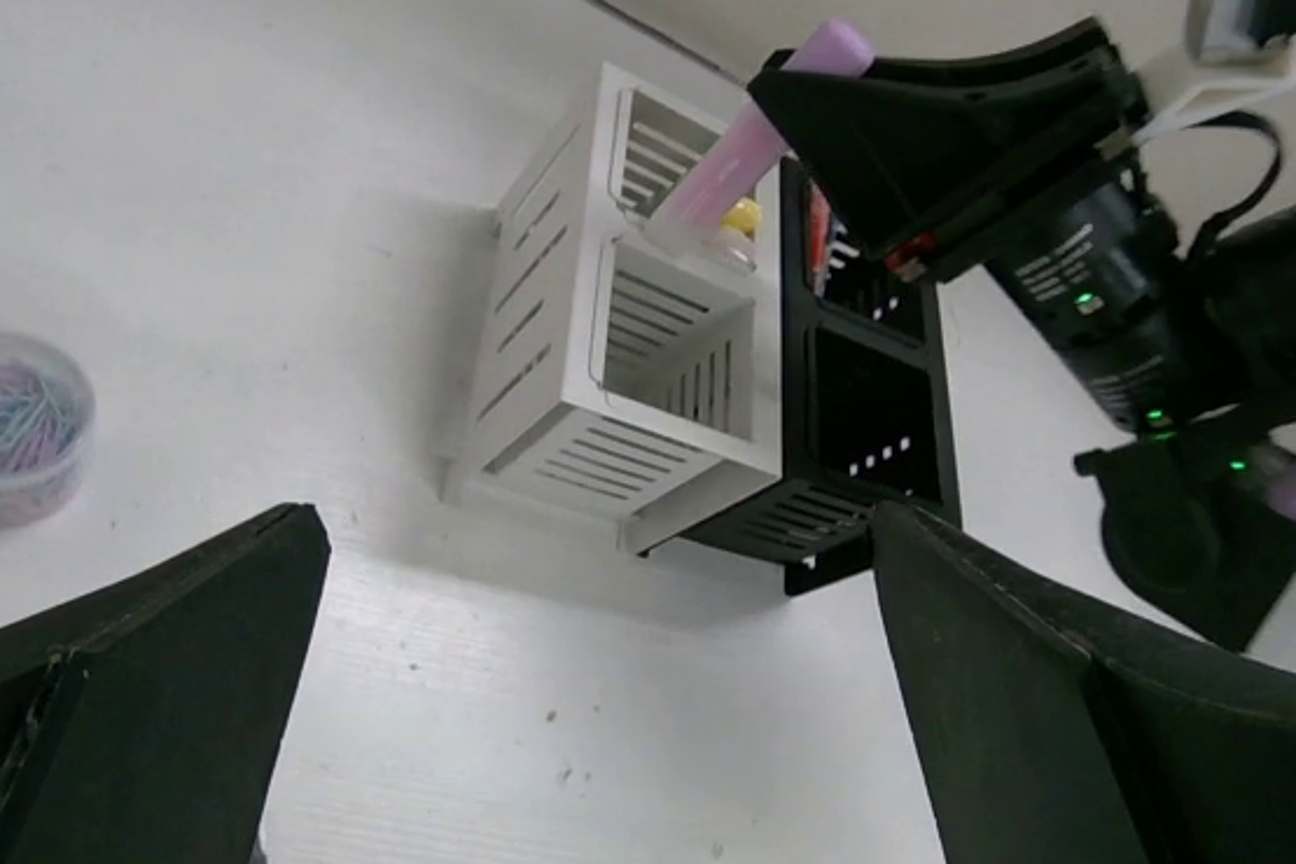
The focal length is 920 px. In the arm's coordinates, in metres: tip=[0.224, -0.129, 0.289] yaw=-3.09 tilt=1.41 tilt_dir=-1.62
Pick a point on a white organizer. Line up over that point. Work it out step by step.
White organizer: at (629, 367)
Going straight down, the gripper lands at: (253, 750)
Gap right in the picture: about 0.143 m
Gap up in the picture: about 0.196 m
Picture right, in the arm's axes = (cos(yaw), sin(yaw)) = (cos(-3.09), sin(-3.09)) = (-0.999, -0.052)
Picture up, in the arm's axes = (-sin(yaw), cos(yaw)) = (0.052, -0.999)
Move = gap right * picture right + gap up * picture up = 0.143 * (-0.999, -0.052) + 0.196 * (0.052, -0.999) = (-0.133, -0.203) m
Goal = tip + move = (0.224, -0.129) + (-0.133, -0.203) = (0.091, -0.332) m
Distance to move = sqrt((-0.133)^2 + (-0.203)^2) = 0.243 m
Lined up already (within 0.02 m)? 0.243 >= 0.02, so no
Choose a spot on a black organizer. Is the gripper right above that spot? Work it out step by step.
Black organizer: at (867, 421)
Going straight down, the gripper lands at: (253, 750)
Gap right in the picture: about 0.270 m
Gap up in the picture: about 0.179 m
Picture right, in the arm's axes = (cos(yaw), sin(yaw)) = (cos(-3.09), sin(-3.09)) = (-0.999, -0.052)
Picture up, in the arm's axes = (-sin(yaw), cos(yaw)) = (0.052, -0.999)
Move = gap right * picture right + gap up * picture up = 0.270 * (-0.999, -0.052) + 0.179 * (0.052, -0.999) = (-0.260, -0.193) m
Goal = tip + move = (0.224, -0.129) + (-0.260, -0.193) = (-0.036, -0.322) m
Distance to move = sqrt((-0.260)^2 + (-0.193)^2) = 0.324 m
Lined up (within 0.02 m)? 0.324 >= 0.02, so no
